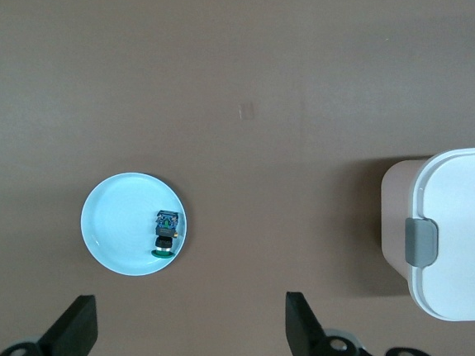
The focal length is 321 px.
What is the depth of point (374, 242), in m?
0.575
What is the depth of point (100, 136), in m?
0.558
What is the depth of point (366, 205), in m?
0.567
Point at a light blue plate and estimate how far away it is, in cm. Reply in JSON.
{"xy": [120, 224], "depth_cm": 57.4}
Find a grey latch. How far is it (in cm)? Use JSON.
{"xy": [422, 241], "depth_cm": 41.5}
